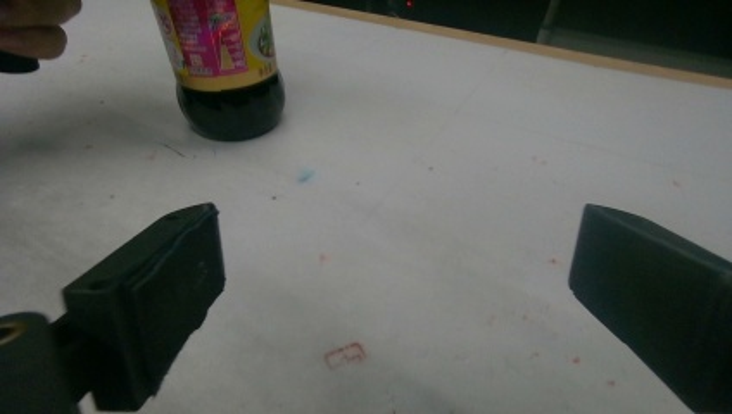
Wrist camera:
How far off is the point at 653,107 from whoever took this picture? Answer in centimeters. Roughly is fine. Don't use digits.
twenty-nine centimetres
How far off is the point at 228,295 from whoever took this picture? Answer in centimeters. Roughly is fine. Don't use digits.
fifteen centimetres
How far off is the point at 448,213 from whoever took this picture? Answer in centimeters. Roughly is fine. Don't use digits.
nineteen centimetres
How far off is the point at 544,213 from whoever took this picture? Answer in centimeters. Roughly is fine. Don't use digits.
nineteen centimetres
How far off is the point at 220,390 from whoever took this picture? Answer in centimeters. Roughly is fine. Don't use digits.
twelve centimetres
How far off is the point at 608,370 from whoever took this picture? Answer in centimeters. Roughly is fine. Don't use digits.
thirteen centimetres
